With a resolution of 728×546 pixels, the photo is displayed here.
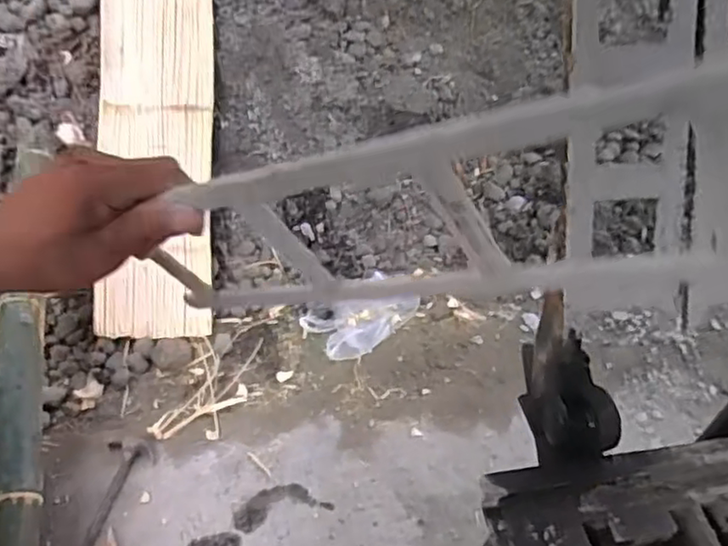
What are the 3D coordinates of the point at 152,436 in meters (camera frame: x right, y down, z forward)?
(-0.502, 0.387, 1.514)

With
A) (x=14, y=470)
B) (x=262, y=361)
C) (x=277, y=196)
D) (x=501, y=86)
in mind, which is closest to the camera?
(x=14, y=470)

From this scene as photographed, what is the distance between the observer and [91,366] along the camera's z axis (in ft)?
5.586

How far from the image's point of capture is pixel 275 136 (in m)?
2.048

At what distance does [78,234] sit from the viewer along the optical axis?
0.340 m

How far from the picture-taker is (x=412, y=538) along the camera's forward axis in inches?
54.35

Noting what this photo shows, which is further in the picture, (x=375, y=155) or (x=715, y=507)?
(x=375, y=155)

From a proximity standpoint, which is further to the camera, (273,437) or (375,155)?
(375,155)

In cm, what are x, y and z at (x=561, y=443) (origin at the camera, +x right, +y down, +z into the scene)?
(20.6, 17.8, 66.7)

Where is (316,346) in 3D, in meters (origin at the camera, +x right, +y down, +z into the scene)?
(-0.131, 0.205, 1.778)

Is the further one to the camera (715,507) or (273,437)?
(273,437)

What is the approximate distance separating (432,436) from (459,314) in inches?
17.39

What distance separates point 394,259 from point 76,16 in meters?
1.157

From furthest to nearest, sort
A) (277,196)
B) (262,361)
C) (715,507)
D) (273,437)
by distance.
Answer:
(277,196) > (262,361) > (273,437) > (715,507)

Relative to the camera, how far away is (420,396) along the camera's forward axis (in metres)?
1.640

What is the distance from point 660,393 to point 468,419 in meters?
0.539

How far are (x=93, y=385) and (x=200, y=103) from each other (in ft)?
3.046

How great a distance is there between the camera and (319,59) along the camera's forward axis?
6.926 feet

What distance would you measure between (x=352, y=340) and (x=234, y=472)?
0.487 meters

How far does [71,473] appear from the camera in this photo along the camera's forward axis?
1.411 metres

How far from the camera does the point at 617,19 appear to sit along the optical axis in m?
0.609

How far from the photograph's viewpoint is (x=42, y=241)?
34.0 cm

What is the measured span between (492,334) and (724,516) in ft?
3.891
